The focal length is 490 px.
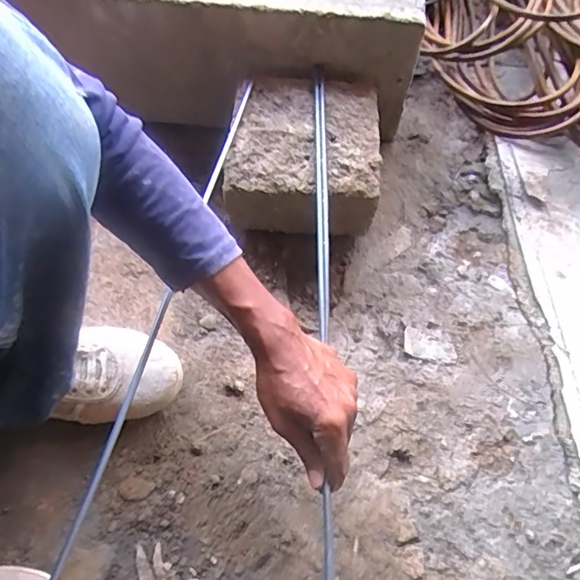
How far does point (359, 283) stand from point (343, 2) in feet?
1.22

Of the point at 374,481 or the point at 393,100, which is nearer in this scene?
the point at 374,481

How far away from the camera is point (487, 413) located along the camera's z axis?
1.873ft

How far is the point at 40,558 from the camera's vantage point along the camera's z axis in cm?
46.6

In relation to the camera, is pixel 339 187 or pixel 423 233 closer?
pixel 339 187

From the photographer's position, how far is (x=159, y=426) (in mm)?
555

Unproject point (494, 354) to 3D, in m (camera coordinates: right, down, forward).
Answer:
(0.255, 0.080, 0.612)

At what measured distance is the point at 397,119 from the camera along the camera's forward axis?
29.73 inches

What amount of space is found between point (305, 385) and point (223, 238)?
0.15 metres

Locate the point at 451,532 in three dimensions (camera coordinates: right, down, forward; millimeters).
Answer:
(169, 254, 515)

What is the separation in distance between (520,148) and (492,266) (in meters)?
0.22

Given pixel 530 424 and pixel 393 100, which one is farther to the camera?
pixel 393 100

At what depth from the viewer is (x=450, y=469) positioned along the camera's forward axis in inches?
21.42

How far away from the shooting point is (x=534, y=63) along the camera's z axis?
0.87m

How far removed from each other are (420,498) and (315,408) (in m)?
0.20

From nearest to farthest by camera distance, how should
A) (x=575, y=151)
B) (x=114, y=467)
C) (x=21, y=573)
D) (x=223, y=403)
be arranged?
(x=21, y=573), (x=114, y=467), (x=223, y=403), (x=575, y=151)

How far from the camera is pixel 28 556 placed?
1.528 ft

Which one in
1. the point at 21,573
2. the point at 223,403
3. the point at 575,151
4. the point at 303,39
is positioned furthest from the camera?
the point at 575,151

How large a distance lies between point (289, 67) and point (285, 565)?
62.2cm

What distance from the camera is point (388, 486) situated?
1.803 ft

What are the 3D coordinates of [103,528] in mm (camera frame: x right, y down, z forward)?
(-186, 238, 491)

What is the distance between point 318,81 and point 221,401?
17.56 inches

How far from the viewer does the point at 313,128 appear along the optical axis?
0.64 metres
